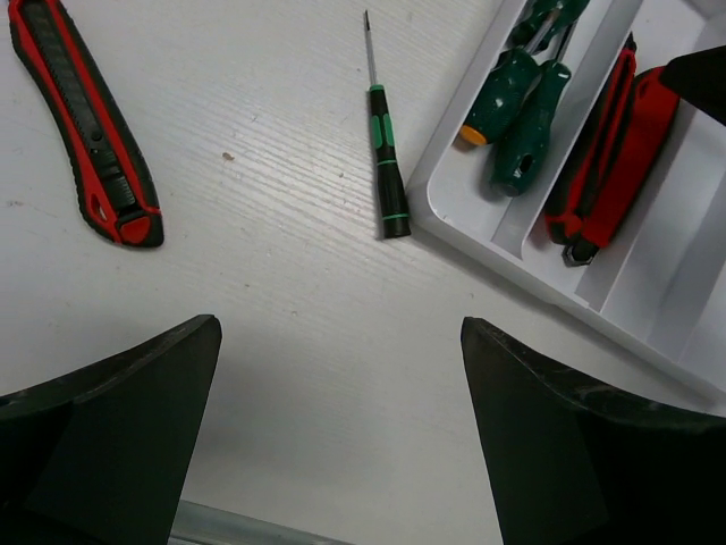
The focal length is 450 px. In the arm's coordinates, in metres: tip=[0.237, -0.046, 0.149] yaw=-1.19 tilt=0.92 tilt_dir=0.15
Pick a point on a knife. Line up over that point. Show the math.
Knife: pixel (85, 126)
Where the gripper would land: (285, 302)
Error right in the picture ≈ -0.110 m
Error up in the picture ≈ 0.099 m
Picture right, in the arm's axes = (cos(yaw), sin(yaw)) = (cos(-1.19), sin(-1.19)) = (0.372, -0.928)
Picture up, in the arm's axes = (-sin(yaw), cos(yaw)) = (0.928, 0.372)
Move = error right × picture right + error up × picture up = -0.110 × (0.372, -0.928) + 0.099 × (0.928, 0.372) = (0.051, 0.139) m
New position = tip + move = (0.237, -0.046) + (0.051, 0.139) = (0.288, 0.093) m
Distance to move = √(0.051² + 0.139²) = 0.148 m
Lined up already (within 0.02 m)? 0.148 ≥ 0.02, so no
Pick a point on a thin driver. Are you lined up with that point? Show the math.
Thin driver: pixel (386, 165)
Where the gripper would land: (285, 302)
Error right in the picture ≈ 0.061 m
Error up in the picture ≈ 0.088 m
Picture right, in the arm's axes = (cos(yaw), sin(yaw)) = (cos(-1.19), sin(-1.19)) = (0.372, -0.928)
Picture up, in the arm's axes = (-sin(yaw), cos(yaw)) = (0.928, 0.372)
Move = error right × picture right + error up × picture up = 0.061 × (0.372, -0.928) + 0.088 × (0.928, 0.372) = (0.104, -0.024) m
New position = tip + move = (0.237, -0.046) + (0.104, -0.024) = (0.341, -0.070) m
Distance to move = √(0.104² + (-0.024)²) = 0.107 m
Lined up (within 0.02 m)? 0.107 ≥ 0.02, so no
